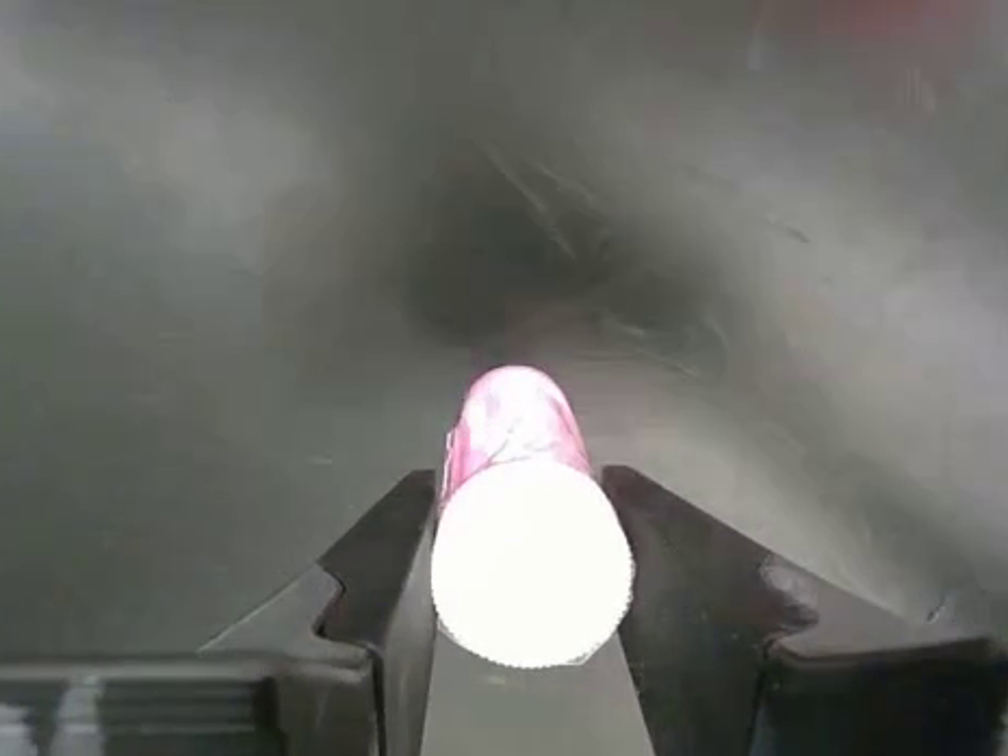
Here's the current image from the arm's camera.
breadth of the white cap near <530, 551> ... 0.023 meters
